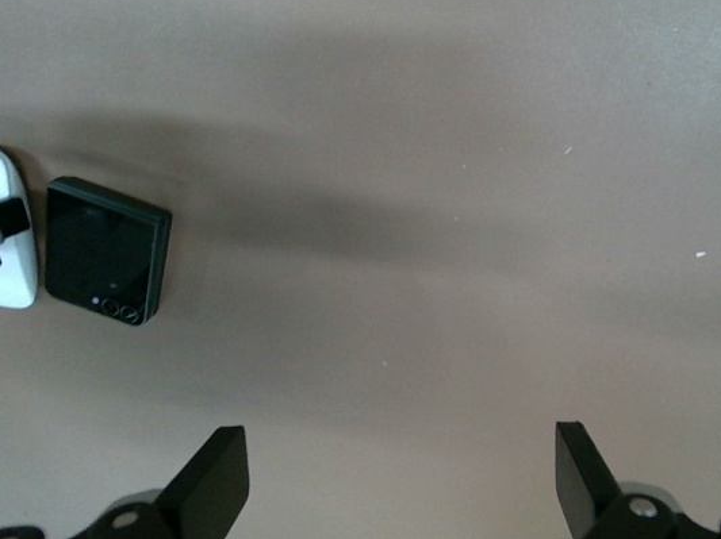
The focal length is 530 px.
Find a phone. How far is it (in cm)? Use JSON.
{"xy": [108, 251], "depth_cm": 33.0}
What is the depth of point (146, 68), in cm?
30.0
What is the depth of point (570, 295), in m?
0.318
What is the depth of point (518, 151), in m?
0.292
